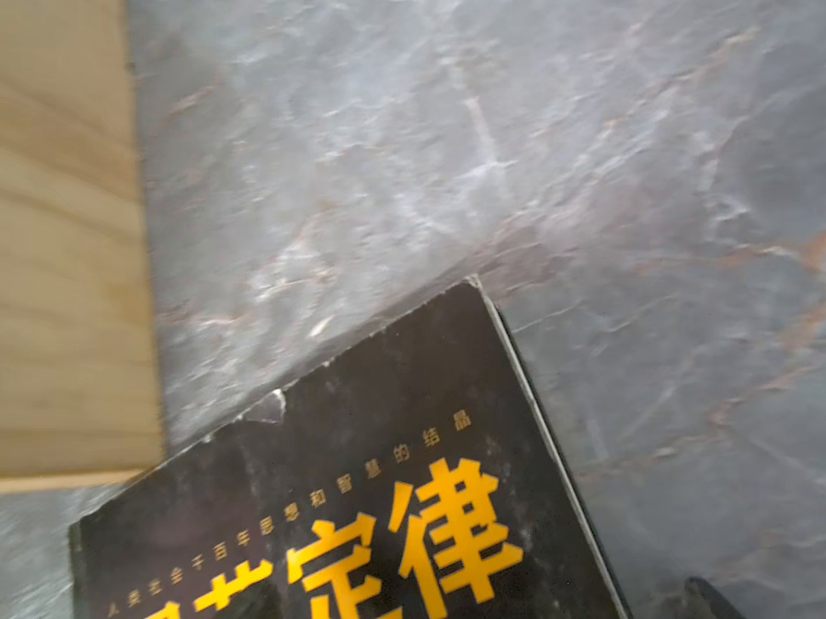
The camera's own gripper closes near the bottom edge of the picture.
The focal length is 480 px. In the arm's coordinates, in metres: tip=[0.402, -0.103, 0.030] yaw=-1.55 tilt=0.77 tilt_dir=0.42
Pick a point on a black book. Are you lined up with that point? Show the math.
Black book: pixel (396, 600)
Where the gripper would land, going straight down: (471, 616)
Offset right in the picture ~ -0.016 m
Offset up in the picture ~ 0.002 m
Picture right, in the arm's axes = (cos(yaw), sin(yaw)) = (cos(-1.55), sin(-1.55)) = (0.021, -1.000)
Picture up, in the arm's axes = (-sin(yaw), cos(yaw)) = (1.000, 0.021)
Move = offset right * picture right + offset up * picture up = -0.016 * (0.021, -1.000) + 0.002 * (1.000, 0.021) = (0.002, 0.016) m
Target = tip + move = (0.402, -0.103) + (0.002, 0.016) = (0.404, -0.087) m
Distance to move = sqrt(0.002**2 + 0.016**2) = 0.016 m
Lined up (within 0.02 m)? 0.016 < 0.02, so yes
